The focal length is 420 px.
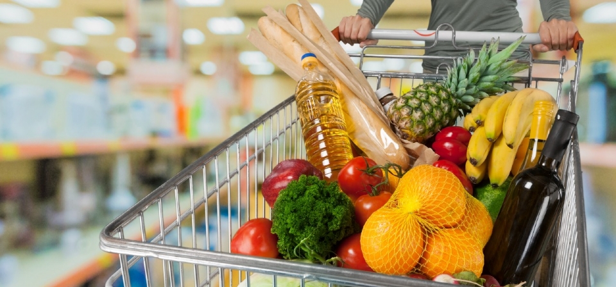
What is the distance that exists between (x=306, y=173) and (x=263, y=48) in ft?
1.74

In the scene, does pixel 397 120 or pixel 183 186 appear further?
pixel 183 186

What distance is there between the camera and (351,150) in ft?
3.90

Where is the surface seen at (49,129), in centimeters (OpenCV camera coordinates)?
(-95, -5, 152)

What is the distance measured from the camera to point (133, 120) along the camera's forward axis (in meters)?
2.21

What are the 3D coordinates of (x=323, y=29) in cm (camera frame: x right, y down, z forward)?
(5, -35, 128)

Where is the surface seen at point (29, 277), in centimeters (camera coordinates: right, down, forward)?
(-100, 48, 149)

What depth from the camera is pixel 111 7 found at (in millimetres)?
2668

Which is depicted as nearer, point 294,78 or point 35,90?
point 294,78

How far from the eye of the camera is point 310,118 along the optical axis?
1.18 metres

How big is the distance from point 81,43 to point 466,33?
6.66 ft

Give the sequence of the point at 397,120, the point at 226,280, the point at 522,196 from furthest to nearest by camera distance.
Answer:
the point at 226,280 → the point at 397,120 → the point at 522,196

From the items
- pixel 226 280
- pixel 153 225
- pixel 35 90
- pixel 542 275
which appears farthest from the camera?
pixel 226 280

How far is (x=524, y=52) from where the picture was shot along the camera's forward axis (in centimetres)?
149

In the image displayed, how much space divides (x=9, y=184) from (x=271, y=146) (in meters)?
1.10

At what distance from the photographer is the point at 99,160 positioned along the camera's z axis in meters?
2.02

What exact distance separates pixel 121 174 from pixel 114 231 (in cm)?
181

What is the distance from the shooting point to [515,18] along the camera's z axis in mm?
1660

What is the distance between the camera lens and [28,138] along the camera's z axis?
4.58ft

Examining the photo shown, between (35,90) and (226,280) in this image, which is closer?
(35,90)

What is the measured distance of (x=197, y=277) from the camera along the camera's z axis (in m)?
0.65

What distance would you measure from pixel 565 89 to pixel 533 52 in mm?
262

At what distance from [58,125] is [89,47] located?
0.96 meters
